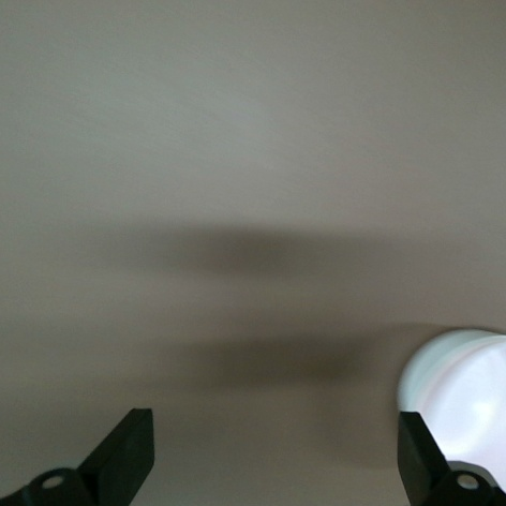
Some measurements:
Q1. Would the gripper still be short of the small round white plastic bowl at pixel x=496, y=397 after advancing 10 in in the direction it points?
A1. no

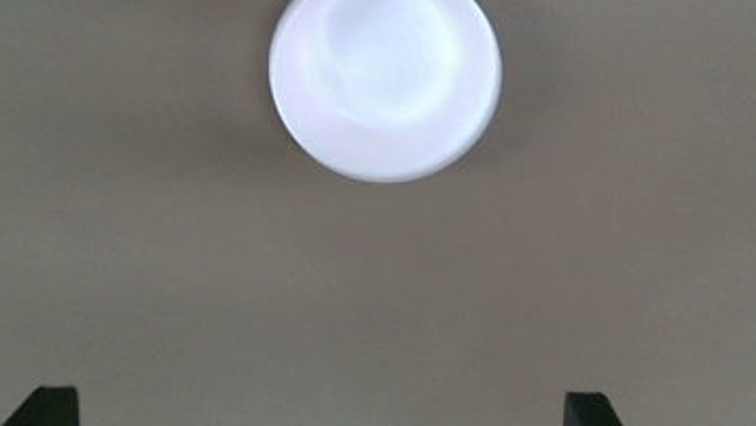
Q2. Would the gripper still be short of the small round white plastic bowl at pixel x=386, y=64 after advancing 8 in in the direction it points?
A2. yes

